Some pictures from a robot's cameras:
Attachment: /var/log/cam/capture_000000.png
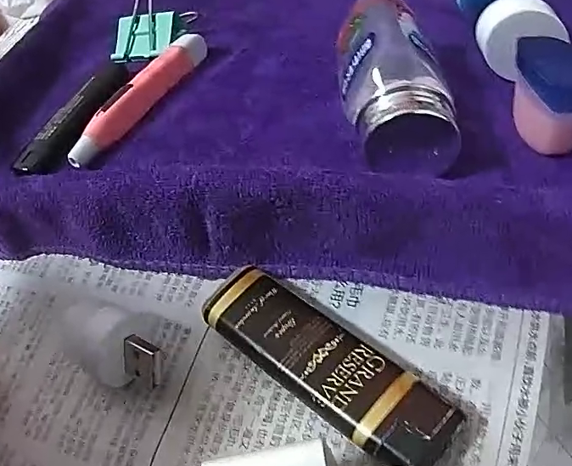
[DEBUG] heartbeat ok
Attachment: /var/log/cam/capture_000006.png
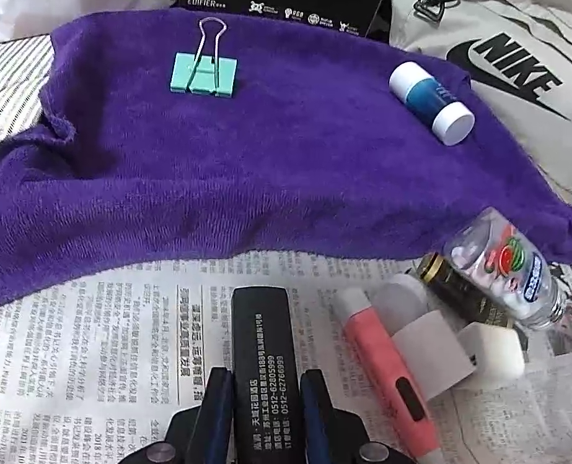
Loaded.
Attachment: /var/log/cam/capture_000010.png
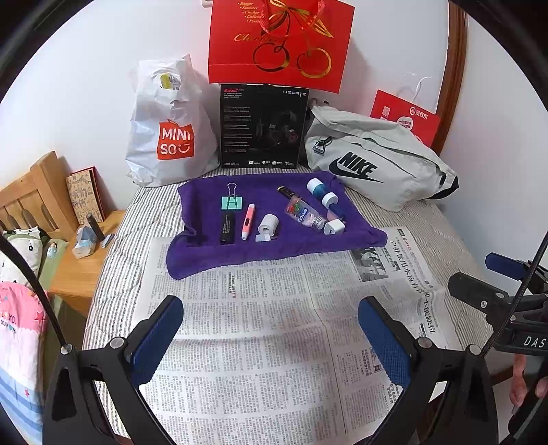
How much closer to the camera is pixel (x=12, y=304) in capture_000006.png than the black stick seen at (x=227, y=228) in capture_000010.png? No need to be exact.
25 centimetres
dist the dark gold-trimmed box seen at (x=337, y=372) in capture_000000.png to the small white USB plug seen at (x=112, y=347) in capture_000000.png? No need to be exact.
6 centimetres
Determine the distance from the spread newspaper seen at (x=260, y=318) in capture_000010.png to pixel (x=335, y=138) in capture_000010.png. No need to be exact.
47 centimetres
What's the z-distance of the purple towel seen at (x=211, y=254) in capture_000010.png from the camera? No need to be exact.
31 centimetres
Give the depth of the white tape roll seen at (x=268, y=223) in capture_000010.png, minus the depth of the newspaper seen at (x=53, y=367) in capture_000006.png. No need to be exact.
25 centimetres
